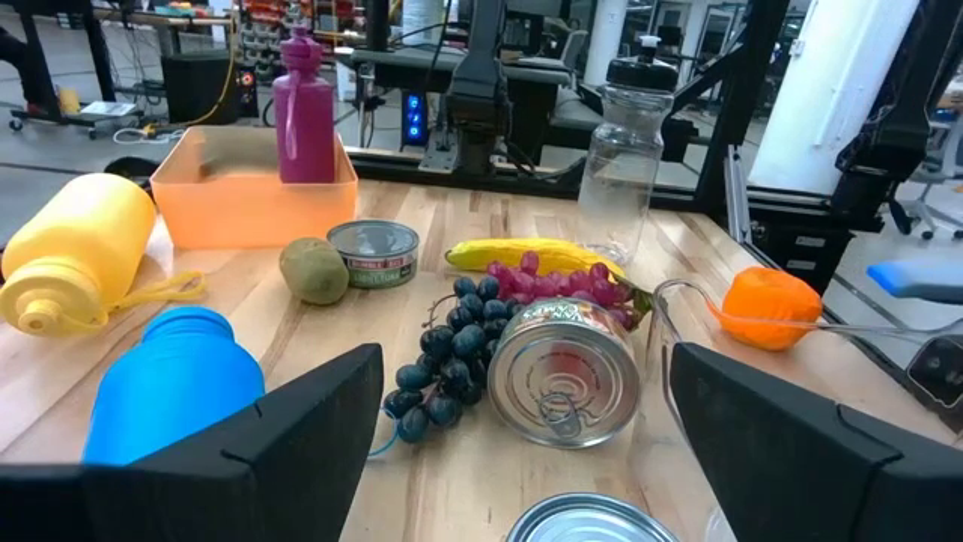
gripper pushed 20 cm where it points... still short of the orange tray at pixel (253,204)? Answer: Yep
The orange tray at pixel (253,204) is on the left or the right of the end effector? Answer: Left
